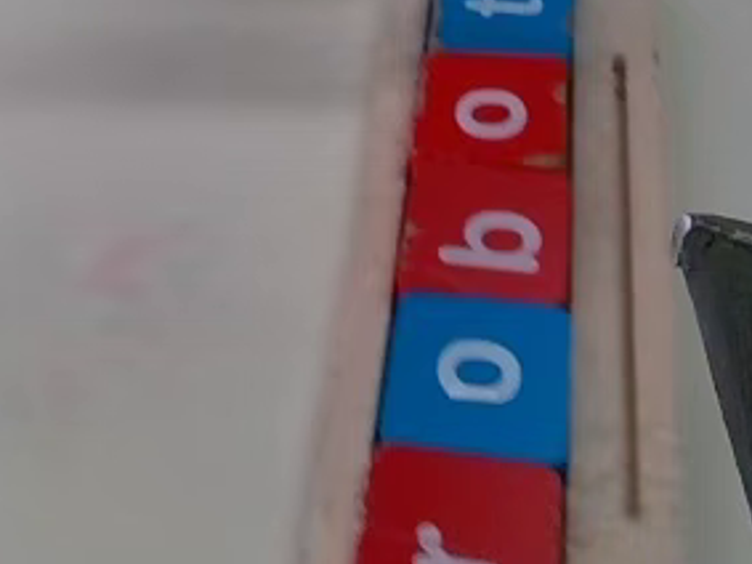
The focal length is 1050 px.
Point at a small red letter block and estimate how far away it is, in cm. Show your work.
Location: (482, 230)
Endpoints: (404, 224), (571, 238)
Size in the image = √((571 − 404)² + (238 − 224)²) = 168 px
True size ≈ 3.2 cm
Depth = focal length × true size ÷ size in the image = 1050 × 3.2 ÷ 168 = 20.0 cm
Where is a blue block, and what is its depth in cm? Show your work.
Location: (476, 371)
Endpoints: (389, 363), (571, 389)
Size in the image = √((571 − 389)² + (389 − 363)²) = 184 px
True size ≈ 3.2 cm
Depth = focal length × true size ÷ size in the image = 1050 × 3.2 ÷ 184 = 18.3 cm
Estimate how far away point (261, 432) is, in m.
0.189
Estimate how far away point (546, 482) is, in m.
0.171
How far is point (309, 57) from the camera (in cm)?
24.8
